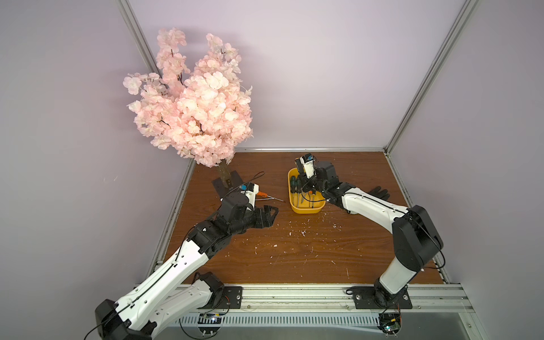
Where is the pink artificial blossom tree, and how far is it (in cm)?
(201, 112), 59.1 cm
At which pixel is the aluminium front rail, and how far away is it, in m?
(421, 298), 0.759 m
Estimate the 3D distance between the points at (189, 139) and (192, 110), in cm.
9.6
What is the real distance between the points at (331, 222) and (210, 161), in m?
0.59
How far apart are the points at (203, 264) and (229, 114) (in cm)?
41.0
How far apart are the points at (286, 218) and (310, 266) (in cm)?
22.8
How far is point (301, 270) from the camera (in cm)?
81.2
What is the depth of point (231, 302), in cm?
74.0
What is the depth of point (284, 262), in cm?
83.3
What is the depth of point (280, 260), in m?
0.83
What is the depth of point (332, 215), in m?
0.96
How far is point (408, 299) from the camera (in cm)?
74.0
